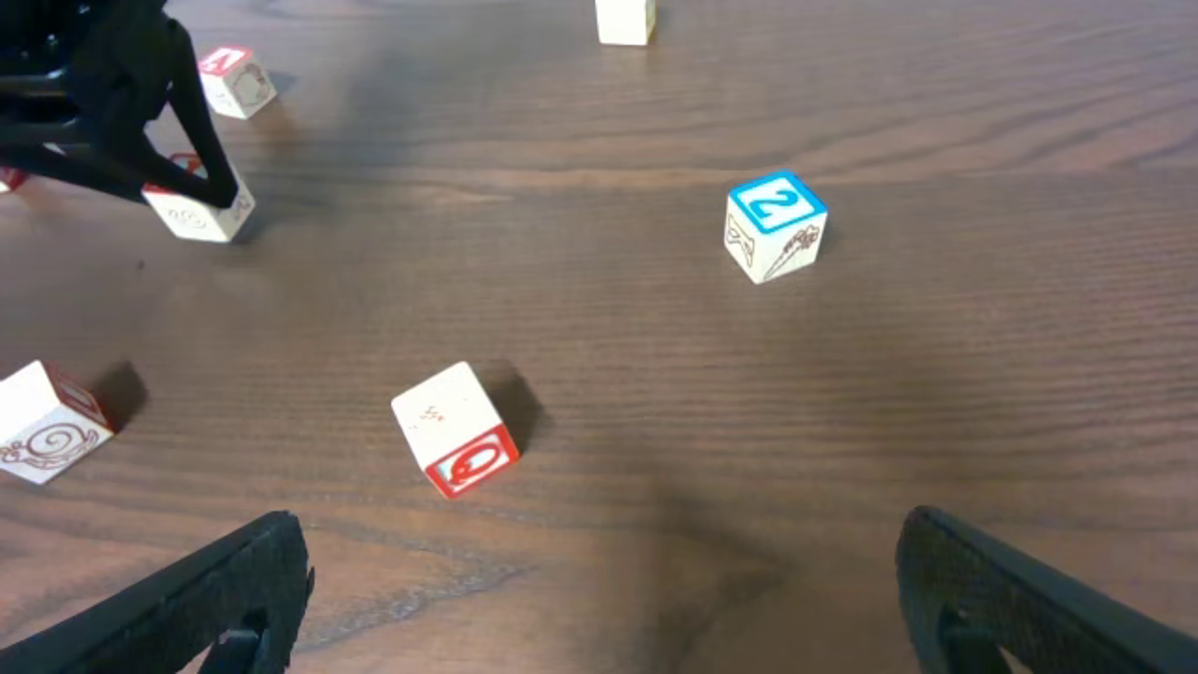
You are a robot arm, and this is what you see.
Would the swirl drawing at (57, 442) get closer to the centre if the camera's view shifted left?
Yes

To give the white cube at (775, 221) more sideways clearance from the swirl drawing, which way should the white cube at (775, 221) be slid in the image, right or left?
Right

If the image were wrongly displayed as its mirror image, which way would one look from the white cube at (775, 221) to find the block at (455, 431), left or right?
Right

